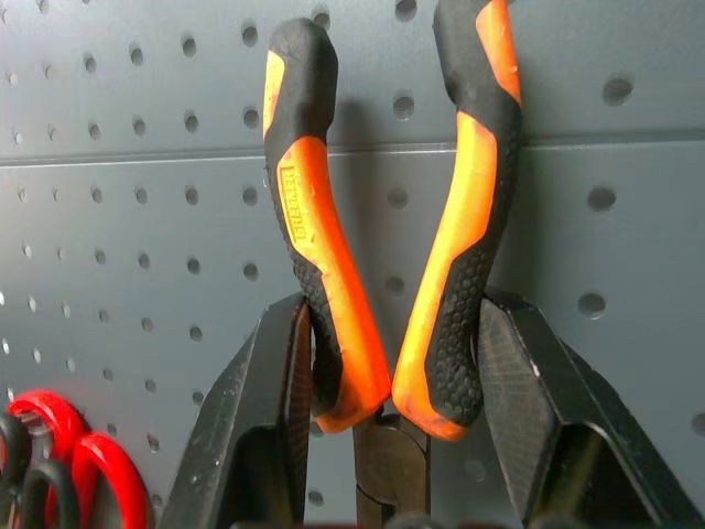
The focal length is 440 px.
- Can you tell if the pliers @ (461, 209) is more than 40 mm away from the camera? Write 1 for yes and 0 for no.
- 1
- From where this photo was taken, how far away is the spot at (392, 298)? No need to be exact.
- It's about 114 mm away.
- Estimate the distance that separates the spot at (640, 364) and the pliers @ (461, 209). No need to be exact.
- My estimate is 58 mm.
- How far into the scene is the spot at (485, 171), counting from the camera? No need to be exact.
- Roughly 82 mm from the viewpoint.
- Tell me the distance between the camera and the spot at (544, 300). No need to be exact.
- Somewhere near 101 mm.
